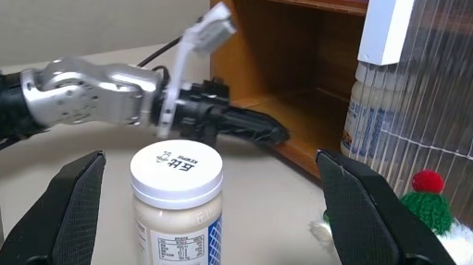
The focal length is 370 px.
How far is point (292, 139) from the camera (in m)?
0.35
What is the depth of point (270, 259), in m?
0.26
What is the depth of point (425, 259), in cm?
6.6
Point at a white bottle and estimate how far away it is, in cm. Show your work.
Position in the image: (177, 174)
Opposite edges: (135, 220), (221, 220)
Apparent size = 221 - 135 = 86 px
True size ≈ 5.0 cm
Distance = focal length * true size / apparent size = 370 * 5.0 / 86 = 21.5 cm
